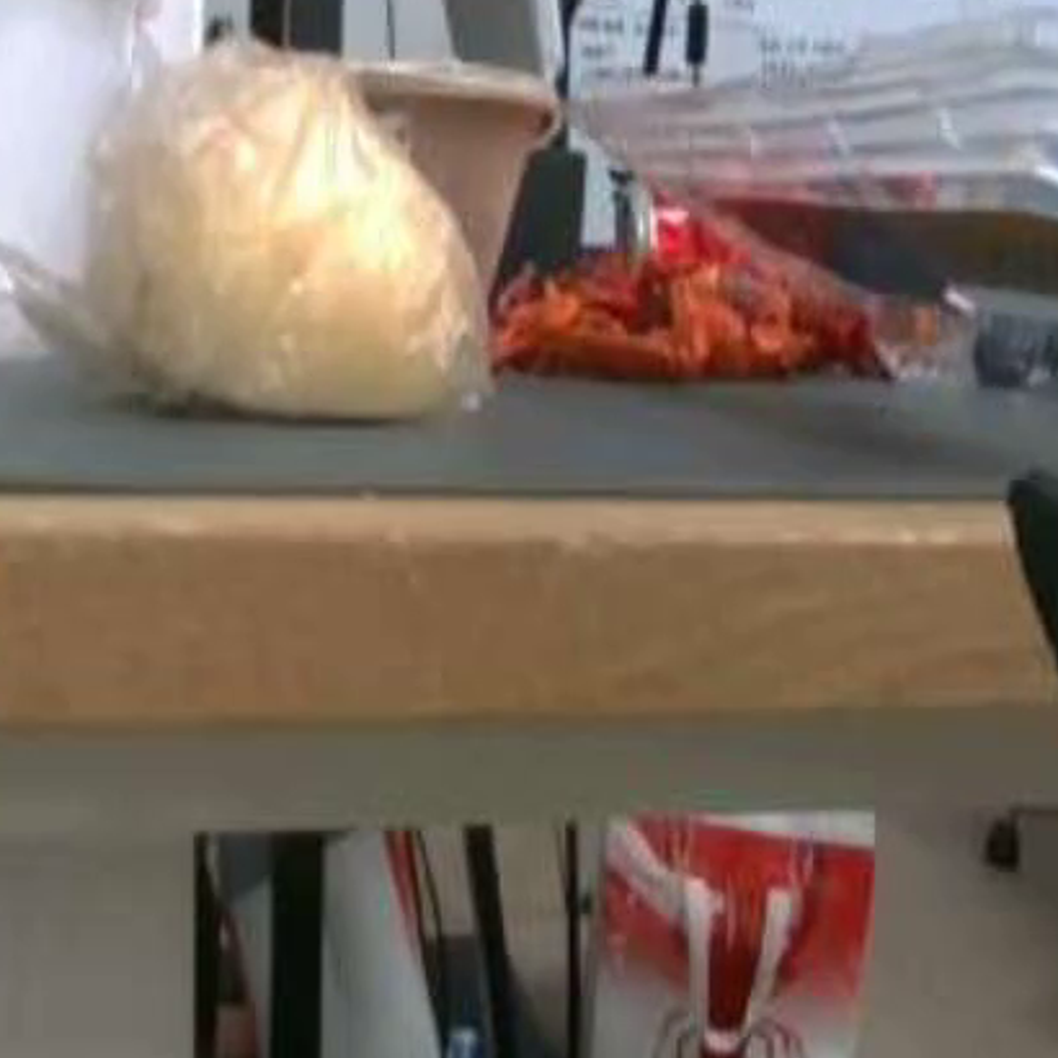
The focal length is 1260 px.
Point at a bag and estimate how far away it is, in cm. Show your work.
Pixel: (736, 919)
Edge pixels: (597, 973), (857, 997)
Size in pixels = sqrt((857 - 597)**2 + (997 - 973)**2) = 261 px
Real size ~ 27.9 cm
Depth = focal length * real size / size in pixels = 1260 * 27.9 / 261 = 134.7 cm
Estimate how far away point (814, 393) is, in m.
0.350
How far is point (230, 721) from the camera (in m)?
0.167
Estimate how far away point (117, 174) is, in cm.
24.1
